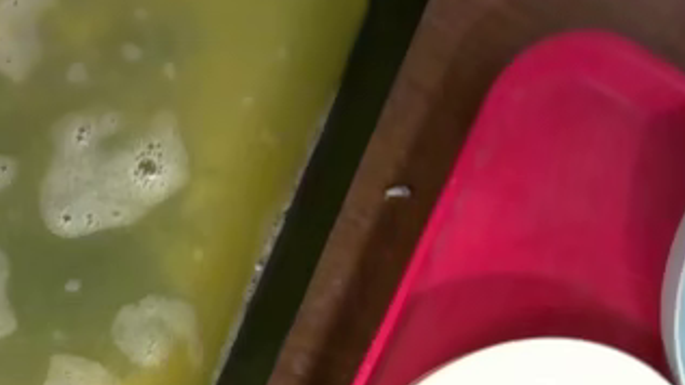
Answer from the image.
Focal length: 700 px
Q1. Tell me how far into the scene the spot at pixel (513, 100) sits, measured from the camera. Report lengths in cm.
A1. 30.3 centimeters

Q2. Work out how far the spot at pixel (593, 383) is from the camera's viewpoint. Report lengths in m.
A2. 0.313 meters

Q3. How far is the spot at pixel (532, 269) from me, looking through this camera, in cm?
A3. 31.0 centimeters

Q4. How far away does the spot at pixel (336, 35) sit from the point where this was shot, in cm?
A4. 28.1 centimeters

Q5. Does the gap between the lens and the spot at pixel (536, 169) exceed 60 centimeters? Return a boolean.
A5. false

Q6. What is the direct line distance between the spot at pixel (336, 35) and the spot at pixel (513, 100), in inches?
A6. 3.1 inches

